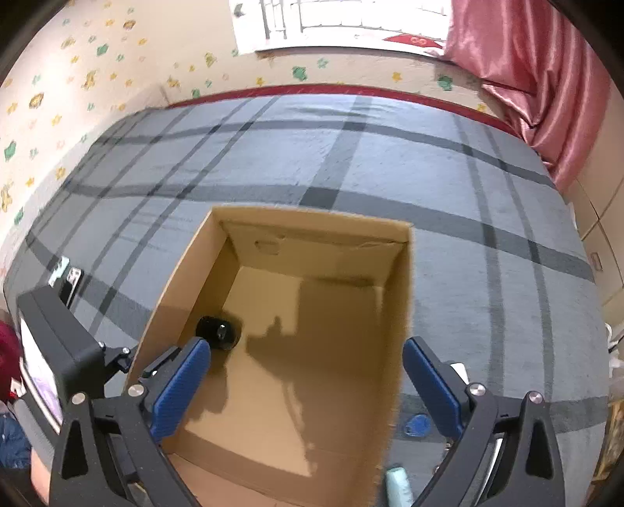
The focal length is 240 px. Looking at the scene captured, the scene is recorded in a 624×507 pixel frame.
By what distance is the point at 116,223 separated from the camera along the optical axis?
443mm

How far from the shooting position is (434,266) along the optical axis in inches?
12.09

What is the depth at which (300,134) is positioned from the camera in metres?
0.533

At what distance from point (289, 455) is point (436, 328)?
0.741 ft

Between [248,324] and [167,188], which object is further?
[167,188]

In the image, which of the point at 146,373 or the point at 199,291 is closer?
the point at 146,373

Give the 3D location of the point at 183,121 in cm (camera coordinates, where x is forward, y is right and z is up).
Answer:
(71.0, -48.6, 58.0)

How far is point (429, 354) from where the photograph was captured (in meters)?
0.089

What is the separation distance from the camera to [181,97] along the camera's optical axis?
110.5 cm

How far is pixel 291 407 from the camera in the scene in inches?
9.09

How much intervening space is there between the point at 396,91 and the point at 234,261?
1.091 m

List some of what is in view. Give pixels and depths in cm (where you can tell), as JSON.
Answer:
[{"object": "pink curtain", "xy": [538, 66]}, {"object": "blue tag", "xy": [415, 424], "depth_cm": 20.1}, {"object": "black cup", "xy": [218, 332], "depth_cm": 24.8}, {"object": "open cardboard box", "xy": [397, 312]}, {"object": "pale green bottle", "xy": [397, 487]}]

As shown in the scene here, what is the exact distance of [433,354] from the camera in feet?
0.290

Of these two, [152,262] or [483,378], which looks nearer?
[483,378]

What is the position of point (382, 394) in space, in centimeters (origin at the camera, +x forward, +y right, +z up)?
(19.7, 7.0, -11.6)

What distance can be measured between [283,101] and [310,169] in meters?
0.428

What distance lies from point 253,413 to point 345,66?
1.272 metres

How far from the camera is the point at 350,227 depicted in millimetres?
224
